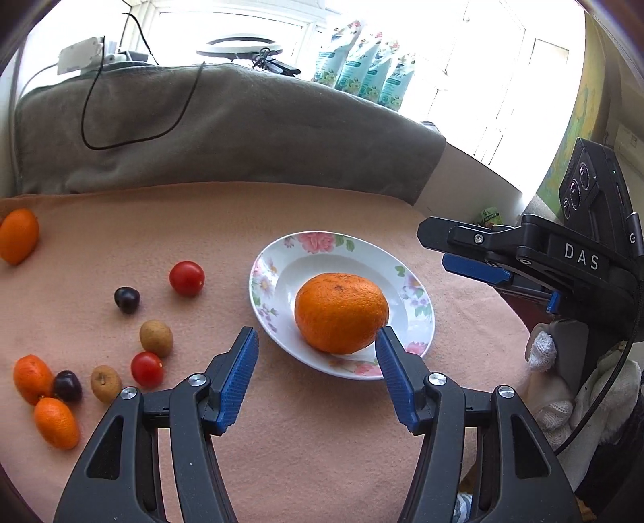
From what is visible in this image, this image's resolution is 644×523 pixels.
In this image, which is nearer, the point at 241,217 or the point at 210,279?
the point at 210,279

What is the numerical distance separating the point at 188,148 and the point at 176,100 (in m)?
0.073

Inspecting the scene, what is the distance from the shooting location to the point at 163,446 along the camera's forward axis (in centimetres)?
10.4

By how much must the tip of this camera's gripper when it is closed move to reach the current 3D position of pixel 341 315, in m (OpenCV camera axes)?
(0.016, -0.004, 0.029)

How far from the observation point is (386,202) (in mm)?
486

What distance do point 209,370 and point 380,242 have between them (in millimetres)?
327

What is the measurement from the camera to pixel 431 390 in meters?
0.071

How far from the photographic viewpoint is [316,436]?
0.143m

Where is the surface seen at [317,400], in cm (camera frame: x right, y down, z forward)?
(0.0, 9.9, 16.6)

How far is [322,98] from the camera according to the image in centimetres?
30.9

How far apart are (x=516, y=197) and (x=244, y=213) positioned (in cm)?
102.2

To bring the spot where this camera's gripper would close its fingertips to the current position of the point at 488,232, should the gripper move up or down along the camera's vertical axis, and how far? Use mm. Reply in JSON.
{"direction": "up", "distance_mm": 53}

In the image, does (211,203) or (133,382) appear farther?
(211,203)

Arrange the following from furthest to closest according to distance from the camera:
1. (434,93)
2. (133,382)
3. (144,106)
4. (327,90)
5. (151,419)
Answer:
(434,93)
(327,90)
(144,106)
(133,382)
(151,419)

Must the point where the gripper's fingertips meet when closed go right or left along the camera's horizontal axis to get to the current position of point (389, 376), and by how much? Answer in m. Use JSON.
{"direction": "right", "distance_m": 0.030}

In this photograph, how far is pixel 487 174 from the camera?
0.580 meters

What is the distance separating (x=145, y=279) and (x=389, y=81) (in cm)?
67.0

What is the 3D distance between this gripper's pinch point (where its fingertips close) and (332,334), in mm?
35

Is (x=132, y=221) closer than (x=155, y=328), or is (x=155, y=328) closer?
(x=155, y=328)

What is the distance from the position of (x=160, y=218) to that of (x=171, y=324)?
0.161 meters

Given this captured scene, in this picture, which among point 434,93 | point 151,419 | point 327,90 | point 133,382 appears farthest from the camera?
point 434,93

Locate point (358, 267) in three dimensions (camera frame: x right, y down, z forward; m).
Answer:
(0.047, 0.000, 0.283)

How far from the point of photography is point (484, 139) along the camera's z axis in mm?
1460

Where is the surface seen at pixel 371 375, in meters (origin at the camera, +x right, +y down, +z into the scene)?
(0.038, 0.076, 0.159)

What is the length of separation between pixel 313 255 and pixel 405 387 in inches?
8.21

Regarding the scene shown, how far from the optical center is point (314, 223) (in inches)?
13.94

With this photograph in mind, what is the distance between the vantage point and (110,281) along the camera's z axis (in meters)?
0.181
